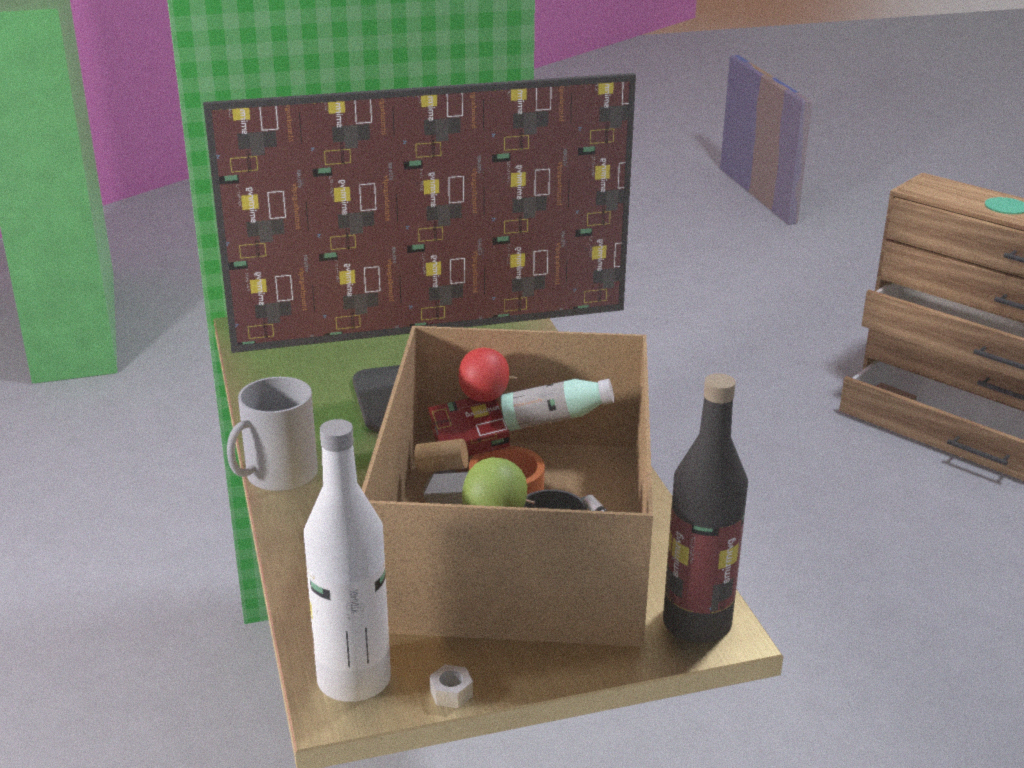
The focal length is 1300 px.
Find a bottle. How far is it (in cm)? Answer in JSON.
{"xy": [554, 402], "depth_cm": 160.5}
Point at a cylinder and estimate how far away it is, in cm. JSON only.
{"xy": [441, 456], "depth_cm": 156.2}
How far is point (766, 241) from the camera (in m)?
3.926
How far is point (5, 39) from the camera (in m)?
2.755
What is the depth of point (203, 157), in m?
1.942
